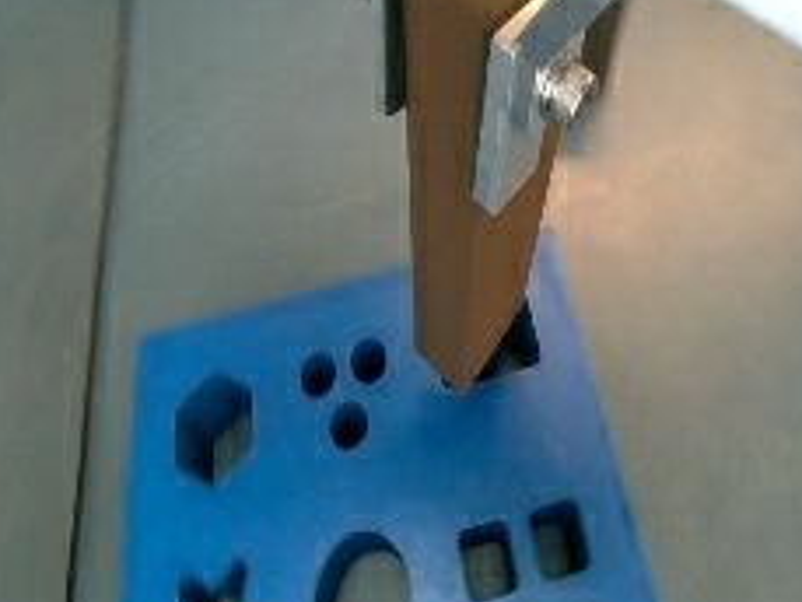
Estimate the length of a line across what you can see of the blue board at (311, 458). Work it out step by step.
Actual size ≈ 23.0 cm
Endpoints: (134, 458), (614, 458)
Apparent size = 614 − 134 = 480 px
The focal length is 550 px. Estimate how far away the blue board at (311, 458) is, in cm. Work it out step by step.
Depth = focal length × actual size ÷ apparent size = 550 × 23.0 ÷ 480 = 26.4 cm
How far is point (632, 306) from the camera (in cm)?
33.4
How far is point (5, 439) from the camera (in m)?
0.290
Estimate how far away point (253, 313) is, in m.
0.294
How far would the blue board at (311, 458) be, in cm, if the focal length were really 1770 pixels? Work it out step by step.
Depth = focal length × actual size ÷ apparent size = 1770 × 23.0 ÷ 480 = 84.8 cm
